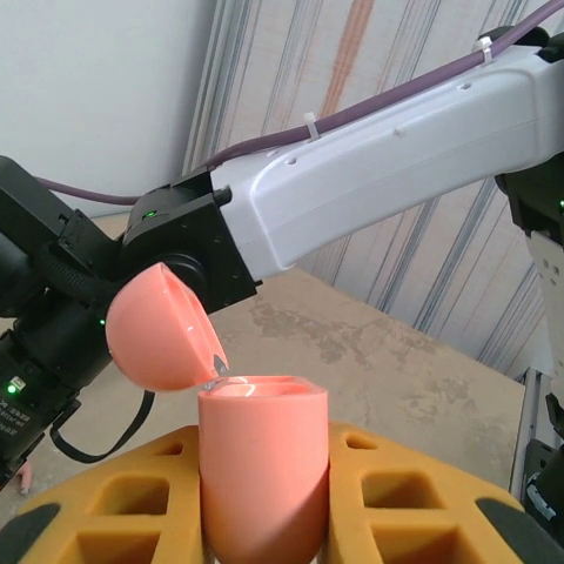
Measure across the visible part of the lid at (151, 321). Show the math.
Real size ~ 1.9 cm
Edge pixels: (129, 280), (187, 388)
Size in the image = sqrt((187 - 129)**2 + (388 - 280)**2) = 123 px
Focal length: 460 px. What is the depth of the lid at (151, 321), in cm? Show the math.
Depth = focal length * real size / size in the image = 460 * 1.9 / 123 = 7.1 cm
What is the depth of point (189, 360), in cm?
6.9
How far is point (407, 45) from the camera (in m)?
0.720
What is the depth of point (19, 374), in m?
0.242
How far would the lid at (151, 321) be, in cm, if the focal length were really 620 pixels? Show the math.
Depth = focal length * real size / size in the image = 620 * 1.9 / 123 = 9.6 cm
